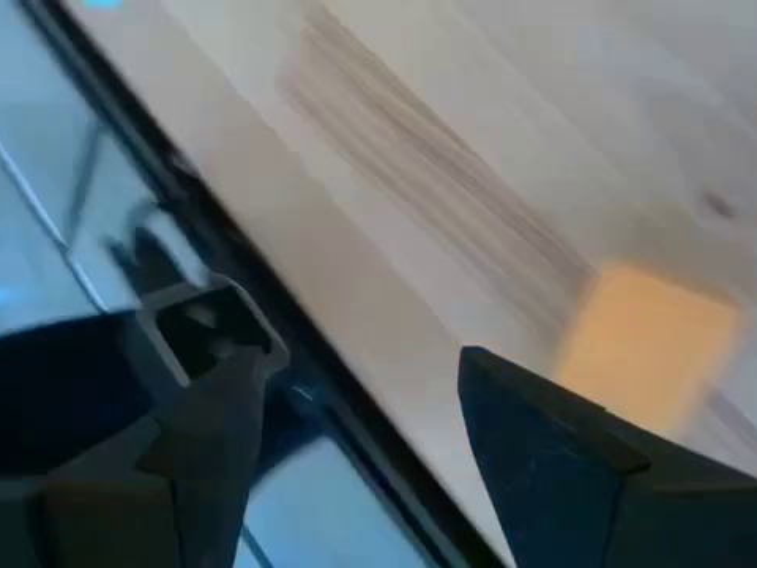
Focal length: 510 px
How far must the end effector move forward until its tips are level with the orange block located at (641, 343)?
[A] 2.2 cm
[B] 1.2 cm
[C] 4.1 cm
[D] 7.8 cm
A
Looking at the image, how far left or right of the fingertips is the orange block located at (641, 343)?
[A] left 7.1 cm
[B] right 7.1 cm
B
